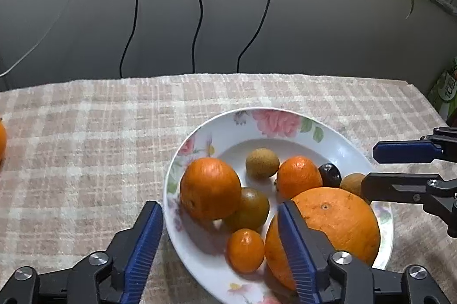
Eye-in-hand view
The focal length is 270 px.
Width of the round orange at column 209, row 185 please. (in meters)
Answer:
My estimate is 0.037 m.
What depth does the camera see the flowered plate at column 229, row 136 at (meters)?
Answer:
Approximately 0.218 m.
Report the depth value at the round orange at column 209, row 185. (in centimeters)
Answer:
Depth: 15.1 cm.
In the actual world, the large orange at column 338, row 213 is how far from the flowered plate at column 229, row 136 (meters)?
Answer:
About 0.110 m apart.
